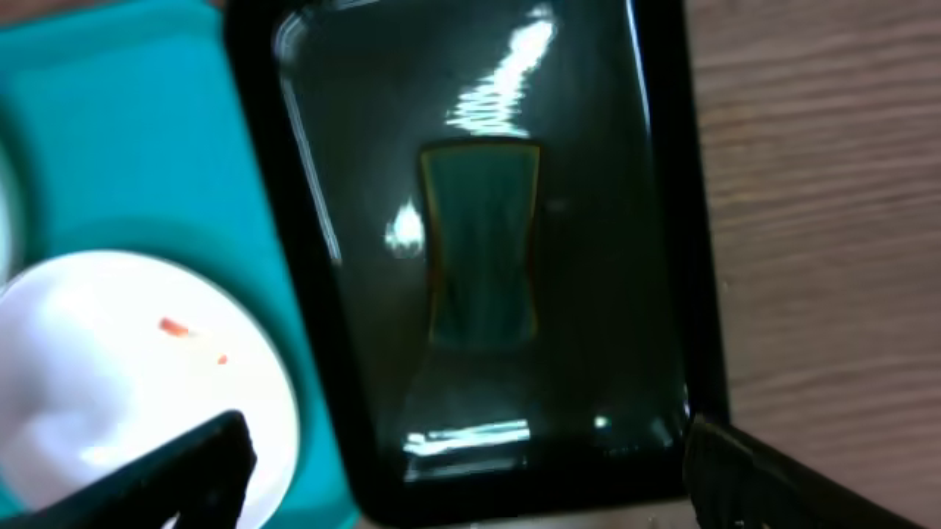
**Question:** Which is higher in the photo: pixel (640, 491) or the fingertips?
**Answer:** The fingertips.

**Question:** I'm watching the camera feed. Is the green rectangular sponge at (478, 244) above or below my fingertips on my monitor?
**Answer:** Above.

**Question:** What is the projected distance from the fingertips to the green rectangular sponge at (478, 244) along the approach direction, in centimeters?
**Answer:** 15.0

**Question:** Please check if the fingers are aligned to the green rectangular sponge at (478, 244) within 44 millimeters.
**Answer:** Yes.

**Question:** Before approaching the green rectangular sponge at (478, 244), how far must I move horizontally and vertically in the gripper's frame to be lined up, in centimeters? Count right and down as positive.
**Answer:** 0.5, 2.0

